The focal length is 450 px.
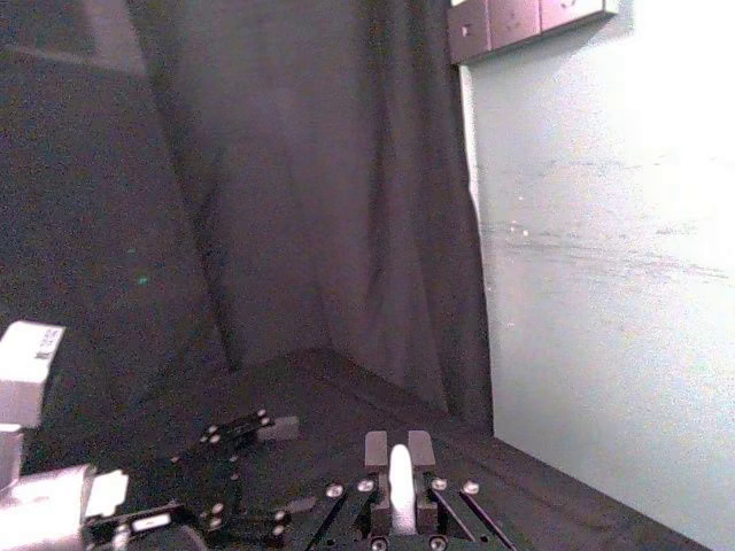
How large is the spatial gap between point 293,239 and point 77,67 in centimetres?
40.0

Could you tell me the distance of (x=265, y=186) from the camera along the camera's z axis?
775 millimetres

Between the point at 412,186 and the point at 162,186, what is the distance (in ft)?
1.40

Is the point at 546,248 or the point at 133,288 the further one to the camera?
the point at 546,248

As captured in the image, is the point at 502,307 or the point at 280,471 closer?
the point at 280,471

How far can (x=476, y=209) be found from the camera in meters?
0.85

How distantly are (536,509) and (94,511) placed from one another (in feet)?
1.19

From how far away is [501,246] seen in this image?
0.84 m

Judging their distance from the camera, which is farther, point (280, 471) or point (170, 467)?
point (280, 471)

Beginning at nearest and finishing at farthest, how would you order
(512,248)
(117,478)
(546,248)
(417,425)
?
(117,478), (417,425), (546,248), (512,248)

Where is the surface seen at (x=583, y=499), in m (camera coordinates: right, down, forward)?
(0.202, 0.208, 0.416)

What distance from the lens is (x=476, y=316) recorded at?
2.826ft

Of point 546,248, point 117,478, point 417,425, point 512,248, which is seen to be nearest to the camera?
point 117,478

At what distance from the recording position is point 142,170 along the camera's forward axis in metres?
0.68

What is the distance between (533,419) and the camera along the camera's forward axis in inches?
34.38

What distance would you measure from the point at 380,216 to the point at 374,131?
15.2 cm

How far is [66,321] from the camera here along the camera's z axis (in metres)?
0.67

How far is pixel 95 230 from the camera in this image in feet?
2.17

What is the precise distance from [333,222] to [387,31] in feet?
1.11

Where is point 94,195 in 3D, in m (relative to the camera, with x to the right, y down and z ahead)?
(-0.395, -0.117, 0.651)

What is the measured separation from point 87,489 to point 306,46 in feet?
2.25

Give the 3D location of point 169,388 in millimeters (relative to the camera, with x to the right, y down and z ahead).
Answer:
(-335, 191, 763)

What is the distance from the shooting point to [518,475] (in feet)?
1.50
